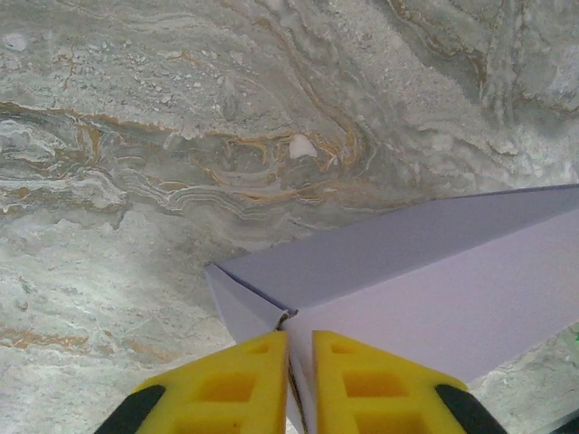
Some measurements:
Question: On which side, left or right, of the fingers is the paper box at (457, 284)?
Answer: right

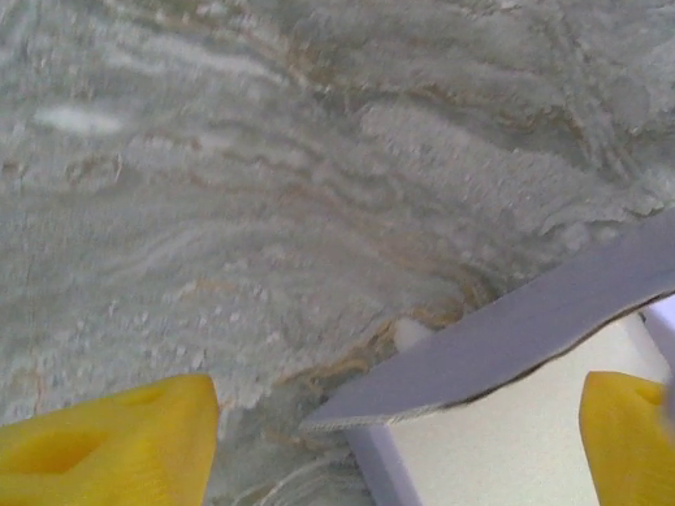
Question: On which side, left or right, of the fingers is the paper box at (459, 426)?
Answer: right

